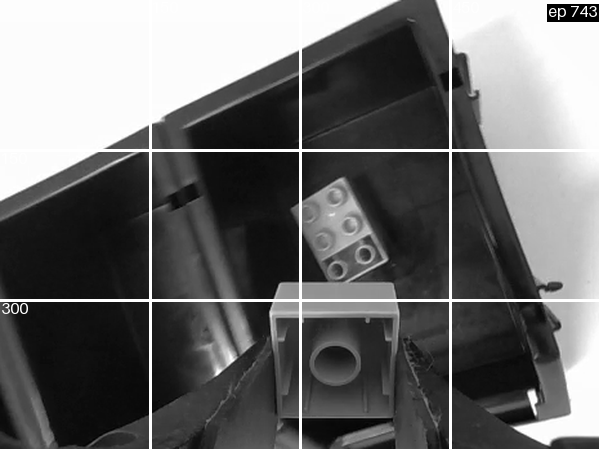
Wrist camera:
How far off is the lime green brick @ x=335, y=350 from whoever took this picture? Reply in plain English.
I'd estimate 14.3 cm.
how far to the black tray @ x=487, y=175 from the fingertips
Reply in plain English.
About 8.4 cm straight-line.
